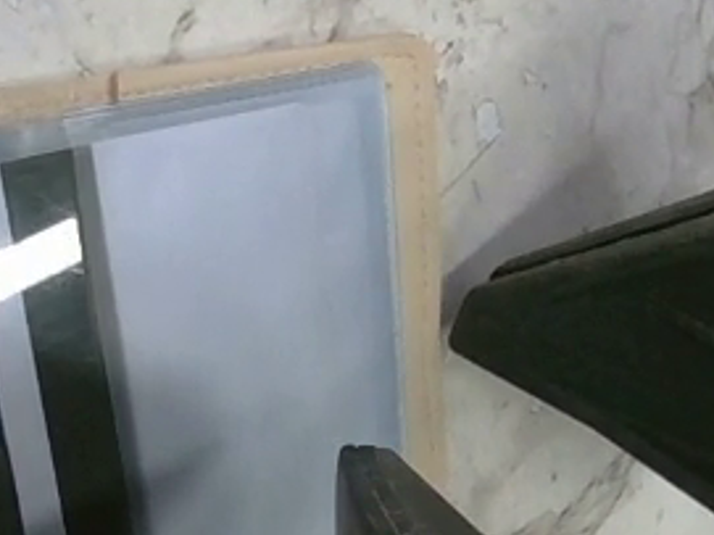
Identify the one closer to the camera: the grey credit card at (x=101, y=473) or the point at (x=467, y=507). the grey credit card at (x=101, y=473)
From where the camera is, is the point at (x=488, y=117) the more distant one compared to the point at (x=183, y=193)? yes
What distance is the point at (x=623, y=475) from the camera at? No need to be exact. 25 cm
What's the camera depth reading for the point at (x=43, y=101)? No need to be exact. 15 cm
Kindly provide the distance between the grey credit card at (x=101, y=473) and the point at (x=467, y=507). No need to be exact. 9 cm
camera to the point at (x=177, y=502) longer than camera to the point at (x=623, y=193)? no
Measure how far the point at (x=183, y=193) and the point at (x=43, y=101) are from each other. No need to be exact. 2 cm
